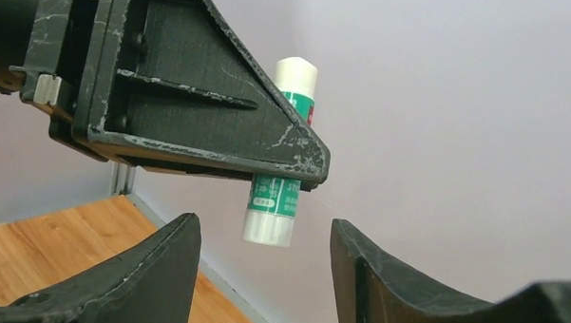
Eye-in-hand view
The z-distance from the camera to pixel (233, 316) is 63.6 cm.
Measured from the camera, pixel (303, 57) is 55.1 cm away.
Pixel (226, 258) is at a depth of 70.8 cm.
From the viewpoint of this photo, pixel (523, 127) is 40.7 cm away.
